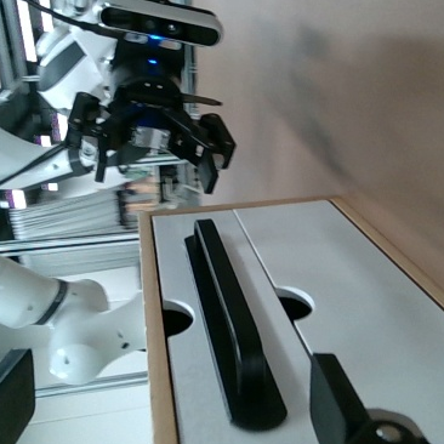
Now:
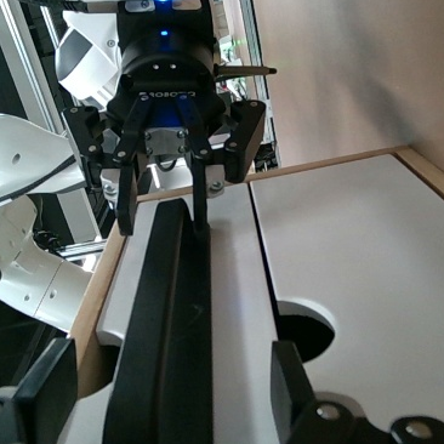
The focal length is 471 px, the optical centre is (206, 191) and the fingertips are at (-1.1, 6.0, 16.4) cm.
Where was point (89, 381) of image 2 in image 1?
[162, 330]
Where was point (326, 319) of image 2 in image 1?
[307, 301]
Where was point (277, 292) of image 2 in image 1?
[274, 283]
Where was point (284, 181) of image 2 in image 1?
[258, 211]
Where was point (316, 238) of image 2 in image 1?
[290, 253]
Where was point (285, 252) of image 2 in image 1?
[274, 260]
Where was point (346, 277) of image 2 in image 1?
[316, 277]
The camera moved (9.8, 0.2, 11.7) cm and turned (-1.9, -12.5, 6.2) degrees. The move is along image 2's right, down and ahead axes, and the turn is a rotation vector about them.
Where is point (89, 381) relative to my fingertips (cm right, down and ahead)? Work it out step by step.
Same point in image 1: (162, 330)
Lens distortion: small
Without the rotation = (162, 330) rotated by (1.9, 12.5, -6.2) degrees = (279, 312)
Disparity in x = 279 - 89 = 190 px
Pixels from centre = 279 - 206 = 73 px
Depth = (focal length · move right - pixels from centre · move ahead) / disparity = (471 · 9.8 - 73 · 11.7) / 190 = (4615.8 - 854.1) / 190 = 3761.7 / 190 = 19.8 cm
Right of the camera = (x - centre x) · depth / focal length = (89 - 206) · 19.8 / 471 = -4.9 cm
Down from the camera = (y - centre y) · depth / focal length = (381 - 191) · 19.8 / 471 = 8.0 cm
From the fingertips = (right, down, depth) - fingertips = (-4.9, 8.0, 19.8) - (-1.1, 6.0, 16.4) = (-3.8, 2.0, 3.4) cm
Between the fingers? no
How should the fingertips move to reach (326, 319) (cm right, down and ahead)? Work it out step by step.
Same point in image 1: (307, 301)
Lens distortion: small
Without the rotation = (307, 301) rotated by (1.9, 12.5, -6.2) degrees = (432, 274)
Disparity in x = 432 - 326 = 106 px
Pixels from centre = 432 - 206 = 226 px
Depth = (focal length · move right - pixels from centre · move ahead) / disparity = (471 · 9.8 - 226 · 11.7) / 106 = (4615.8 - 2644.2) / 106 = 1971.6 / 106 = 18.6 cm
Right of the camera = (x - centre x) · depth / focal length = (326 - 206) · 18.6 / 471 = 4.7 cm
Down from the camera = (y - centre y) · depth / focal length = (319 - 191) · 18.6 / 471 = 5.1 cm
From the fingertips = (right, down, depth) - fingertips = (4.7, 5.1, 18.6) - (-1.1, 6.0, 16.4) = (5.8, -0.9, 2.2) cm
Between the fingers? no
